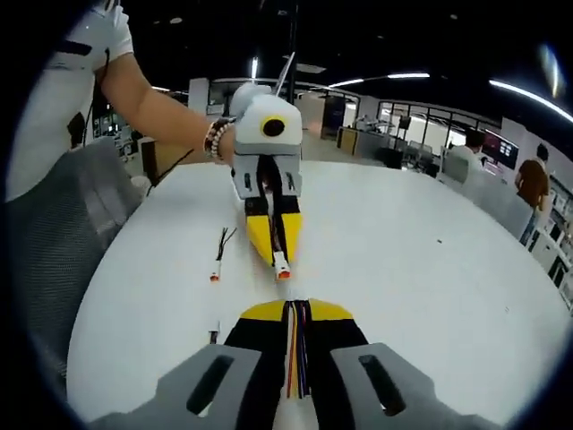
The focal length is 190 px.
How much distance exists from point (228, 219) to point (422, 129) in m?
6.469

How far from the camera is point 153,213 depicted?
0.284m

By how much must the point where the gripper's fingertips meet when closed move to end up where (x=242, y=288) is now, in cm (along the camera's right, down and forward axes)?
(-6.6, 1.9, 5.8)

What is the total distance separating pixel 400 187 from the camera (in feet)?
1.776

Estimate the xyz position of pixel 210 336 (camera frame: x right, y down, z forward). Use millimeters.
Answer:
(-73, 105, 132)

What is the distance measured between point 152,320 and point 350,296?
0.211m

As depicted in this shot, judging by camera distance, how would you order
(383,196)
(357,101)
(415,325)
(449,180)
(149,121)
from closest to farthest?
(415,325) < (149,121) < (383,196) < (449,180) < (357,101)

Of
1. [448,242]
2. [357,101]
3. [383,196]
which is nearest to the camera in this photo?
[448,242]

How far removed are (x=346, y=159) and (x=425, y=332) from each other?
4379 mm

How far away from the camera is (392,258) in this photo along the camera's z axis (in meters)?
0.245

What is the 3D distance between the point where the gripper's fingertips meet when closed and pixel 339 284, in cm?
8.7

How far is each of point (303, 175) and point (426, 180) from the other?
2.092ft

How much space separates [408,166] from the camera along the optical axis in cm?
431.7

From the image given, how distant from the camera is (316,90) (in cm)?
509.5

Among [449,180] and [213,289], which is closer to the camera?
[213,289]

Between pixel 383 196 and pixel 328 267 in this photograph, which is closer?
pixel 328 267

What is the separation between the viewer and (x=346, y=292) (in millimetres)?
192

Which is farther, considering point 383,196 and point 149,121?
point 383,196

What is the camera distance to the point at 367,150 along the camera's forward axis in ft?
14.559

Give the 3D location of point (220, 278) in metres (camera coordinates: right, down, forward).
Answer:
(-0.081, 0.067, 0.193)

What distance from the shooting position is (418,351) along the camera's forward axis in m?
0.122

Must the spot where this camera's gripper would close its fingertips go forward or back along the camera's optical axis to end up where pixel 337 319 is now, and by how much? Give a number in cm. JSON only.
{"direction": "back", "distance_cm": 4.9}

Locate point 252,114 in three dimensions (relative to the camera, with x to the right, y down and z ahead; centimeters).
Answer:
(-4.2, -10.7, 17.1)

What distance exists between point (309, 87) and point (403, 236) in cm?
636.2

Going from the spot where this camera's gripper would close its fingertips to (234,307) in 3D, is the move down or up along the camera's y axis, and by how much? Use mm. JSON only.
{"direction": "down", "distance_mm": 32}

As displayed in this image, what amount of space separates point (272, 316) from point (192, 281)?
14.0cm

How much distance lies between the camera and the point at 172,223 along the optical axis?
268mm
